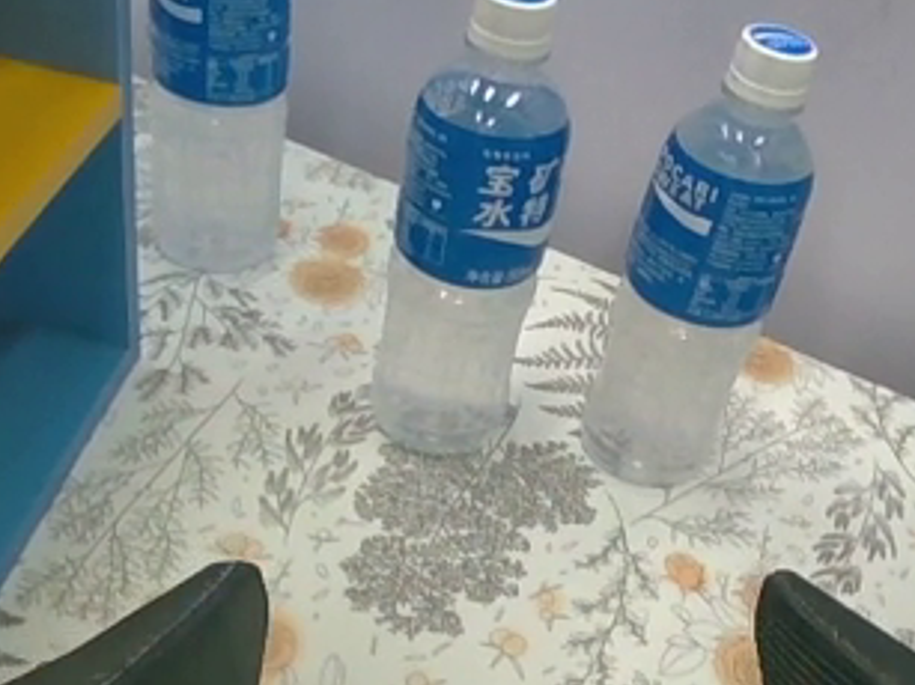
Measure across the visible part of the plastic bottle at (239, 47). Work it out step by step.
Real span ≈ 6.1 cm
Opposite edges: (153, 47), (287, 47)
Span in the image = 287 − 153 = 134 px
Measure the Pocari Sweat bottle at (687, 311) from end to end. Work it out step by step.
Real span ≈ 20.9 cm
Opposite edges: (628, 477), (788, 28)
Span in the image = √((788 − 628)² + (477 − 28)²) = 477 px
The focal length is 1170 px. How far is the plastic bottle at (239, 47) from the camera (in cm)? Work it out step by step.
Depth = focal length × real span ÷ span in the image = 1170 × 6.1 ÷ 134 = 53.3 cm
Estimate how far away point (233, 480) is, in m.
0.505
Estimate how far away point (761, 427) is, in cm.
60.0
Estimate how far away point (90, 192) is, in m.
0.482
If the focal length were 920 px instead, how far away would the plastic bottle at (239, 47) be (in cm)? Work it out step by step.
Depth = focal length × real span ÷ span in the image = 920 × 6.1 ÷ 134 = 41.9 cm
